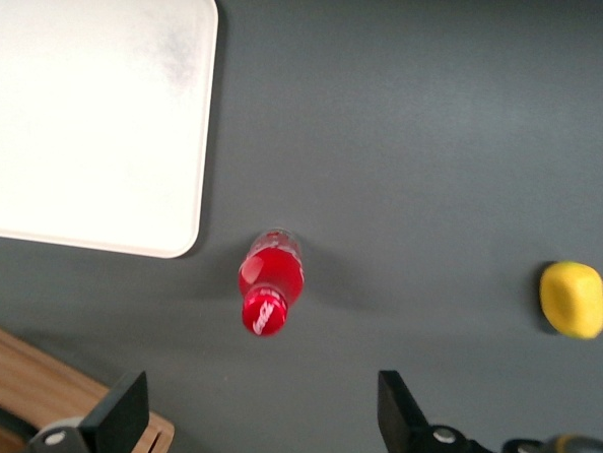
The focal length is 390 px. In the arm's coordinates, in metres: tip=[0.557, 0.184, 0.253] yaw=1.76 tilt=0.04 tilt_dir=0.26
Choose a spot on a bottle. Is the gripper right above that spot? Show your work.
Bottle: pixel (270, 276)
Where the gripper would land: (267, 309)
Gap right in the picture ≈ 0.001 m
Gap up in the picture ≈ 0.011 m
Picture right, in the arm's axes = (cos(yaw), sin(yaw)) = (cos(1.76), sin(1.76)) = (-0.188, 0.982)
Picture up, in the arm's axes = (-sin(yaw), cos(yaw)) = (-0.982, -0.188)
Move = gap right · picture right + gap up · picture up = 0.001 · (-0.188, 0.982) + 0.011 · (-0.982, -0.188) = (-0.011, -0.001) m
Goal = tip + move = (0.557, 0.184) + (-0.011, -0.001) = (0.546, 0.183) m
Distance to move = √((-0.011)² + (-0.001)²) = 0.011 m
Lined up (within 0.02 m)? 0.011 < 0.02, so yes
